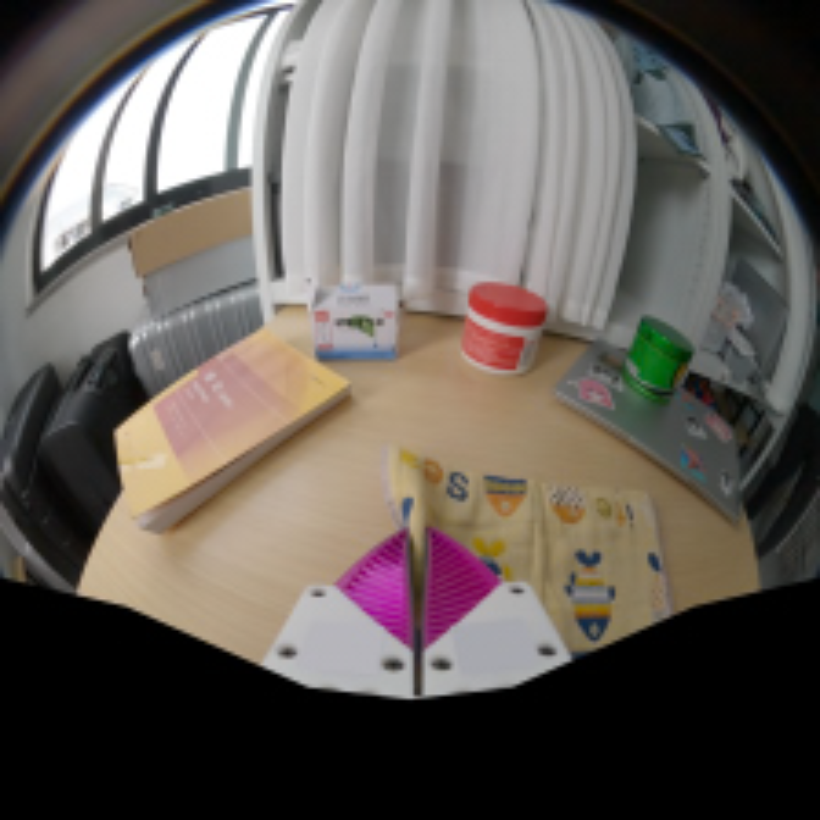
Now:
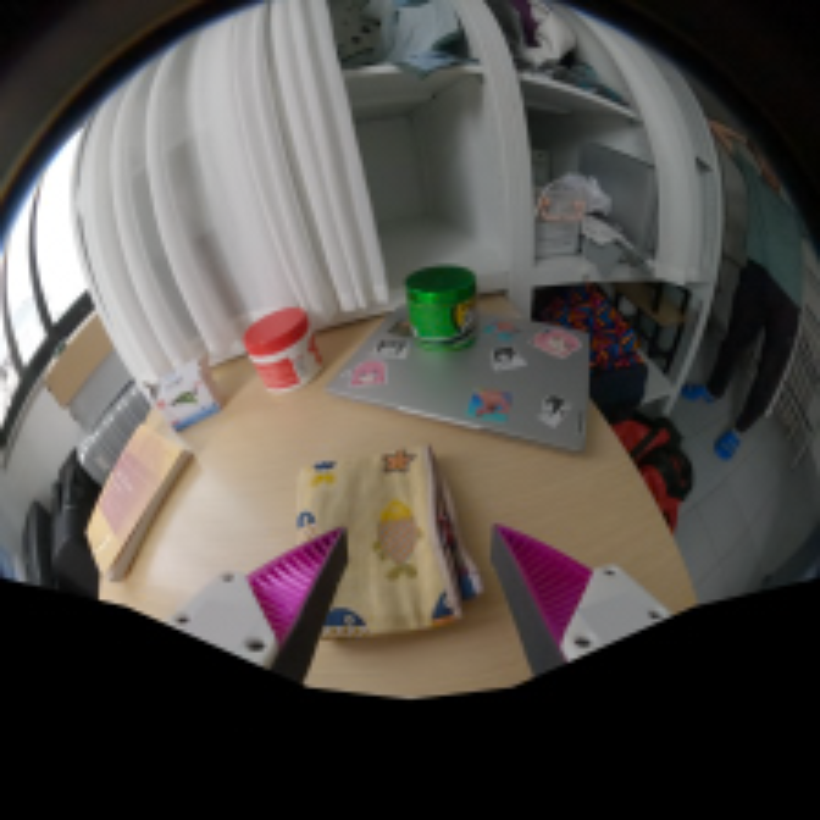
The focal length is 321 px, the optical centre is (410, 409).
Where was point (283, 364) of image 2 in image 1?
[513, 342]
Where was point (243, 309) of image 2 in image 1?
[454, 263]
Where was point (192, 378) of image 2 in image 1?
[382, 305]
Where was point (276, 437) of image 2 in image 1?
[489, 419]
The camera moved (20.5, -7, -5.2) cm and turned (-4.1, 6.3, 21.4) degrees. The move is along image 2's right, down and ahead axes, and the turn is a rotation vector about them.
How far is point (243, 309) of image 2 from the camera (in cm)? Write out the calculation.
Match in image 1: (454, 263)
Lens distortion: too large to triangulate
Depth ≈ 45.0 cm
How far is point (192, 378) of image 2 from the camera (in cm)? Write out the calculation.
Match in image 1: (382, 305)
Lens distortion: too large to triangulate
Depth ≈ 38.4 cm
